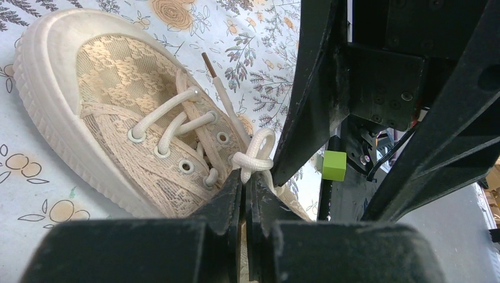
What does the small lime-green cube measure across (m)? It's about 0.027 metres across.
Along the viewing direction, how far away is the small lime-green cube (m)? The small lime-green cube sits about 0.300 metres away.
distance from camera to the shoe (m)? The shoe sits about 0.134 metres away.
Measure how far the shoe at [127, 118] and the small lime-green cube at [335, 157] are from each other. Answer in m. Estimated: 0.236 metres.
